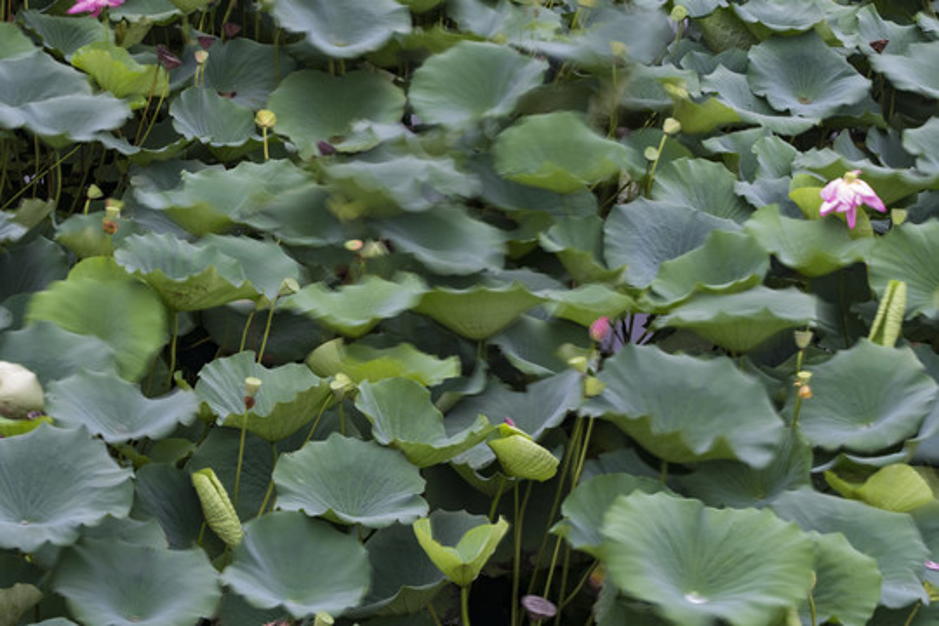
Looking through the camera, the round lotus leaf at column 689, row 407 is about 4.39 metres away.
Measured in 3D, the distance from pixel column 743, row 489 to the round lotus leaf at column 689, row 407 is 0.22 metres.
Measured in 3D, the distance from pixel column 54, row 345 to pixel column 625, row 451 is 1.35 metres.
